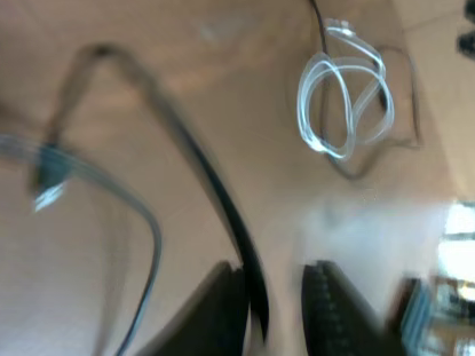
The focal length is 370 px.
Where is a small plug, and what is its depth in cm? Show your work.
Pixel: (53, 167)
Edge pixels: (45, 206), (58, 146)
Size in pixels = √((58 - 45)² + (206 - 146)²) = 61 px
True size ≈ 3.7 cm
Distance from the camera = focal length × true size / size in pixels = 370 × 3.7 / 61 = 22.4 cm
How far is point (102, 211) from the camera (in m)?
0.245
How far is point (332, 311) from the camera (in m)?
0.070
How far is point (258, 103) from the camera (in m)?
0.382
